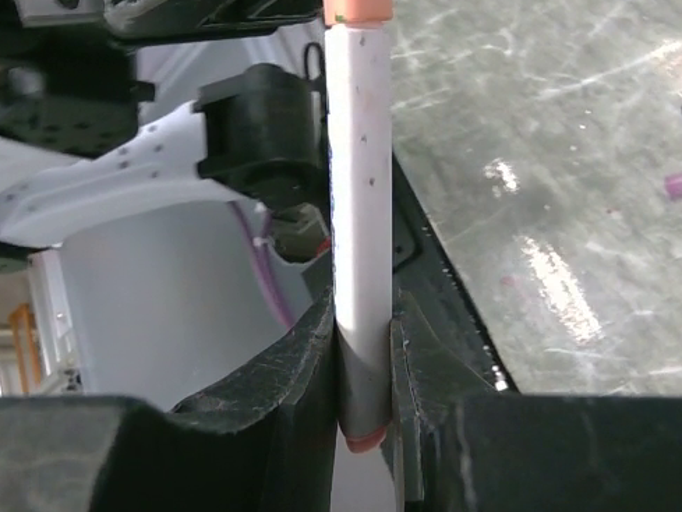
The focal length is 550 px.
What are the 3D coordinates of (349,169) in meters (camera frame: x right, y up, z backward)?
(0.002, 0.016, -0.103)

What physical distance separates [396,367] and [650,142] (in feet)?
1.05

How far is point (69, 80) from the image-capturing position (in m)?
0.24

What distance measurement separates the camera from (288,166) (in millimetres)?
355

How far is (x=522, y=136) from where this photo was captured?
387mm

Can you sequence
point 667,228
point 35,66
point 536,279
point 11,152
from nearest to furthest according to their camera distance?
point 35,66, point 11,152, point 667,228, point 536,279

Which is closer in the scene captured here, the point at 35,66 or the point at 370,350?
the point at 370,350

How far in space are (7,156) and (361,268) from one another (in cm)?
26.6

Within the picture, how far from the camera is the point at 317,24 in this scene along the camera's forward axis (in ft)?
1.69

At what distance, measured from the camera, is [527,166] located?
38.2cm

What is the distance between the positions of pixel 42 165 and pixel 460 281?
281mm

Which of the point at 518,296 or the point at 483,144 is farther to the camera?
the point at 483,144

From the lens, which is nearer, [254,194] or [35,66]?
[35,66]

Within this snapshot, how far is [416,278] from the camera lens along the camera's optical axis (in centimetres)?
43.0

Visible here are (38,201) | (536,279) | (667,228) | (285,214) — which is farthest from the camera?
(285,214)

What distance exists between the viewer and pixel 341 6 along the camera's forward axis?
0.309 feet

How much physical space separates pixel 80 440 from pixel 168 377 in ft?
2.00

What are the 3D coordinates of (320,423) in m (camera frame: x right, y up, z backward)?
(-0.003, -0.028, -0.094)

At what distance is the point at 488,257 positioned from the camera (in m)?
0.40

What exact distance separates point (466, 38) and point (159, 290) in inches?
16.69

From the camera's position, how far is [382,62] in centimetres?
9.9

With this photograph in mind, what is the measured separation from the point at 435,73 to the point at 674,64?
6.95 inches

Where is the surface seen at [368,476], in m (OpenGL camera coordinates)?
(0.023, -0.173, -0.437)
